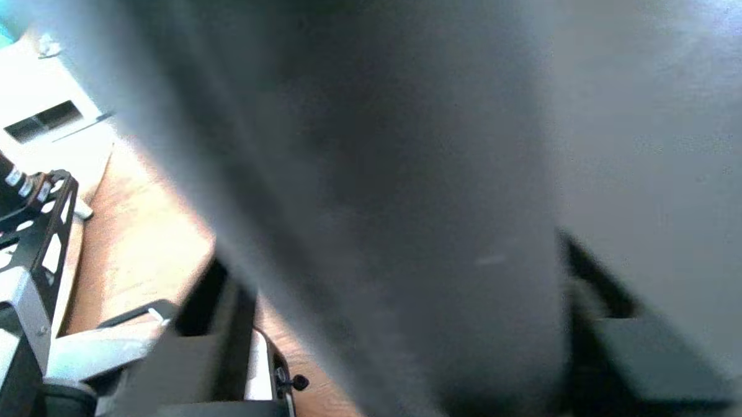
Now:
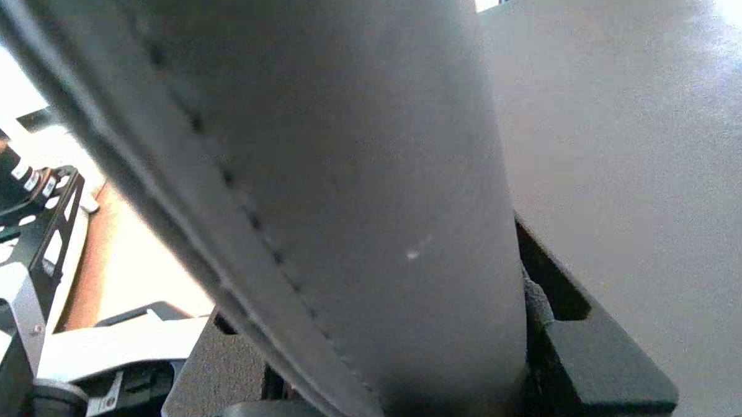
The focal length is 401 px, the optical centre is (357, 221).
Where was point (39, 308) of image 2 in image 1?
[43, 309]
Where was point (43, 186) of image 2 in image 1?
[38, 191]
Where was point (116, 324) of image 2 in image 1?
[118, 325]
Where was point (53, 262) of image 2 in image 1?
[52, 266]
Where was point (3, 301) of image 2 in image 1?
[7, 304]
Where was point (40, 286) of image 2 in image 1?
[42, 289]
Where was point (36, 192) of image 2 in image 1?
[32, 198]
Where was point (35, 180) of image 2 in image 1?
[30, 186]
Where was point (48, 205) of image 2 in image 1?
[44, 210]
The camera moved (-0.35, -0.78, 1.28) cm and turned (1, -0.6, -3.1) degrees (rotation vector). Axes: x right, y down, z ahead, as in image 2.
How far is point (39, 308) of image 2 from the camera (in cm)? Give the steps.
In image 1: (43, 309)
Lens distortion: small
Corrected for the turn = (43, 309) rotated by (-1, 0.6, 3.1) degrees = (44, 299)
Parallax in y = 299 − 308 = -9 px, too small to triangulate
Estimated depth ≈ 47.1 cm
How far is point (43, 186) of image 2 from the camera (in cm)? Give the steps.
In image 1: (38, 191)
Lens distortion: small
Corrected for the turn = (38, 191) rotated by (-1, 0.6, 3.1) degrees = (47, 181)
Parallax in y = 181 − 186 = -5 px, too small to triangulate
Estimated depth ≈ 56.2 cm
